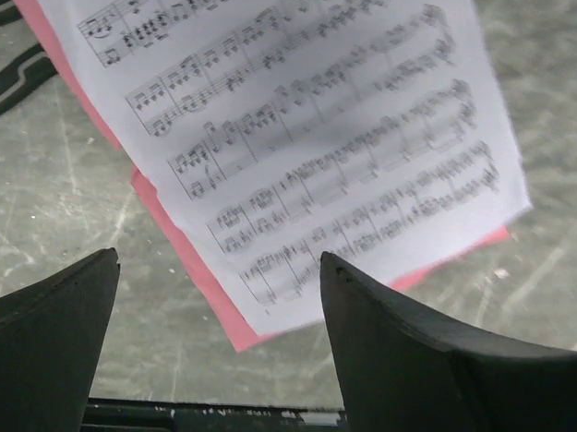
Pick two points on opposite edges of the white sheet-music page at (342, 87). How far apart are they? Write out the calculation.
Actual size ~ 21.6 cm
Edges: (136, 166), (482, 34)
Size in pixels = sqrt((482 - 136)**2 + (166 - 34)**2) = 370 px
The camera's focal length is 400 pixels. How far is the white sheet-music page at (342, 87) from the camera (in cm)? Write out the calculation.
Distance = focal length * actual size / size in pixels = 400 * 21.6 / 370 = 23.4 cm
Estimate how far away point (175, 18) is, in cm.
21.7
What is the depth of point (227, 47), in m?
0.223
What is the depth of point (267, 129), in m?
0.240
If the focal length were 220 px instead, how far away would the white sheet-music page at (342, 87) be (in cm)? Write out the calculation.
Distance = focal length * actual size / size in pixels = 220 * 21.6 / 370 = 12.8 cm
